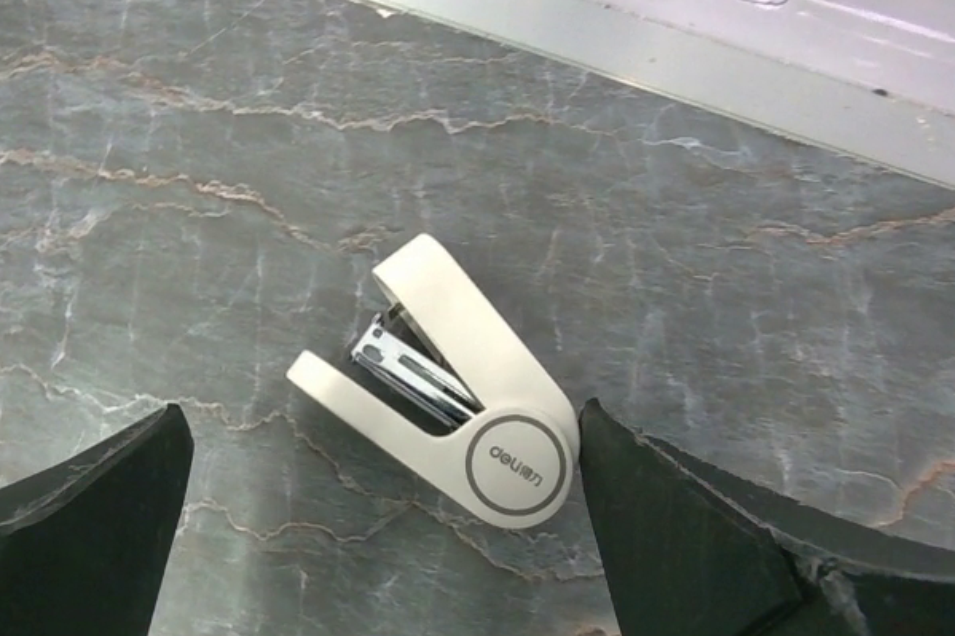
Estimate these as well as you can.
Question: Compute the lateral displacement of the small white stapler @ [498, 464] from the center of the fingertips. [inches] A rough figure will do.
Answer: right: 1

